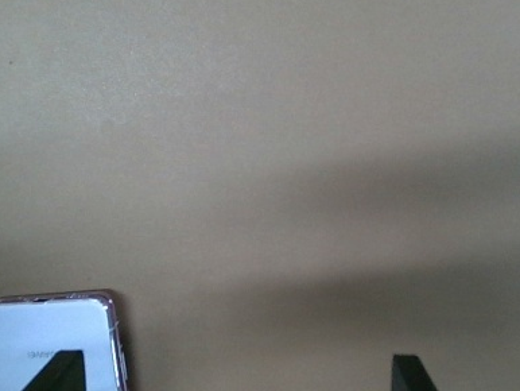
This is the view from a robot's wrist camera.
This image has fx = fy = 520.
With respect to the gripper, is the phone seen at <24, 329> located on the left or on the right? left
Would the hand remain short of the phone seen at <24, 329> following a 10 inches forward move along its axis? no
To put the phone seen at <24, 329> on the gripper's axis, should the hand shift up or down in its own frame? down
